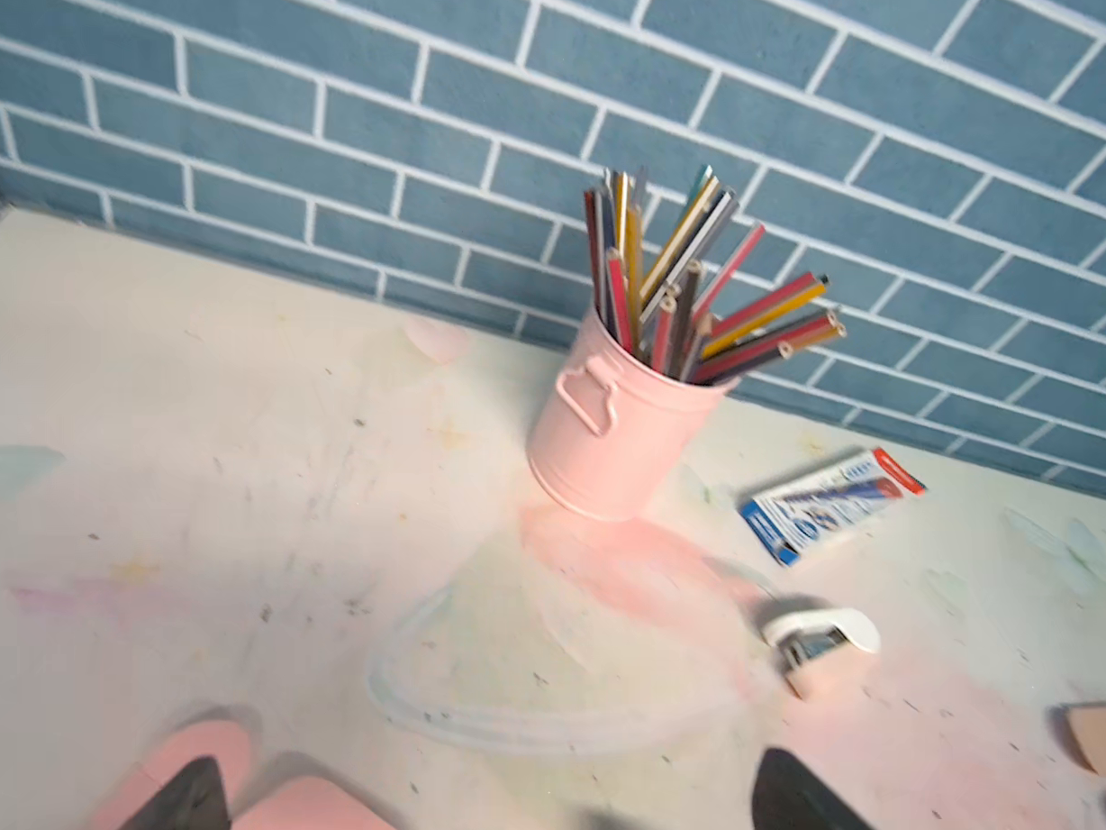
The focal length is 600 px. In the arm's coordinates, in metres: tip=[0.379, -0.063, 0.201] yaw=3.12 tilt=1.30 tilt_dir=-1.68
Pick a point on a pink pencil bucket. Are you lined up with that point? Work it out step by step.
Pink pencil bucket: pixel (618, 422)
Spot straight below the gripper: below the image
Error right in the image ≈ 0.116 m
Error up in the image ≈ 0.224 m
Image right, in the arm's axes = (cos(yaw), sin(yaw)) = (cos(3.12), sin(3.12)) = (-1.000, 0.022)
Image up, in the arm's axes = (-sin(yaw), cos(yaw)) = (-0.022, -1.000)
Move = error right × image right + error up × image up = 0.116 × (-1.000, 0.022) + 0.224 × (-0.022, -1.000) = (-0.121, -0.221) m
Target = tip + move = (0.379, -0.063) + (-0.121, -0.221) = (0.258, -0.284) m
Distance to move = √((-0.121)² + (-0.221)²) = 0.252 m
Lined up (within 0.02 m)? 0.252 ≥ 0.02, so no
